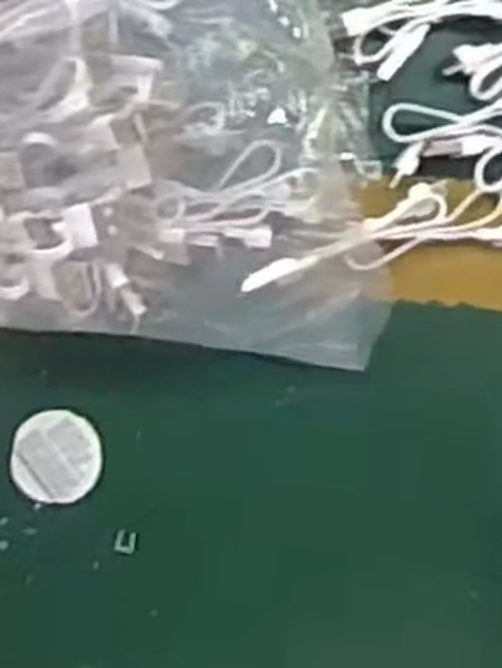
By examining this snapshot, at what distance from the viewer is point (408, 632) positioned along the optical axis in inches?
19.61

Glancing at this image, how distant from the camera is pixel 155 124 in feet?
1.264

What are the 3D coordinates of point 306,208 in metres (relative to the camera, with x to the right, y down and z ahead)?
(0.021, -0.046, 0.406)

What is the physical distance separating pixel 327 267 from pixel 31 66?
130 millimetres

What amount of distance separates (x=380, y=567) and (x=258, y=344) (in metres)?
0.144

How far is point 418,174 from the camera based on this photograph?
41.1 centimetres

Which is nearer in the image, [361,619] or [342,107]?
[342,107]

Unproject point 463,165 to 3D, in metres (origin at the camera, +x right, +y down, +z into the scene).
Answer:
(0.080, -0.064, 0.415)

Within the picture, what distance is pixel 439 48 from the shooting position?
0.421 metres

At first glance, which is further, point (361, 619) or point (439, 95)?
point (361, 619)

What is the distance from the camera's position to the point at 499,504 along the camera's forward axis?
1.636 feet

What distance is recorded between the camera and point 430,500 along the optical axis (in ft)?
1.638

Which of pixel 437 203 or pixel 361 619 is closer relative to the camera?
pixel 437 203

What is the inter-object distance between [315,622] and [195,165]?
0.704 feet

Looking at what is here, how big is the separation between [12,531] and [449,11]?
25.3cm

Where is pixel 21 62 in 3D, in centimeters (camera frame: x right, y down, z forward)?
(-7.6, -9.0, 36.2)

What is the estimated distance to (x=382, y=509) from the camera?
19.69 inches

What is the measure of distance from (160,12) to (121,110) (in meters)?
0.068

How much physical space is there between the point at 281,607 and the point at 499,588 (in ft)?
0.321

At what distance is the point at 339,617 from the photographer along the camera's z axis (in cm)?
49.6

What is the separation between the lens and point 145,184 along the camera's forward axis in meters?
0.379
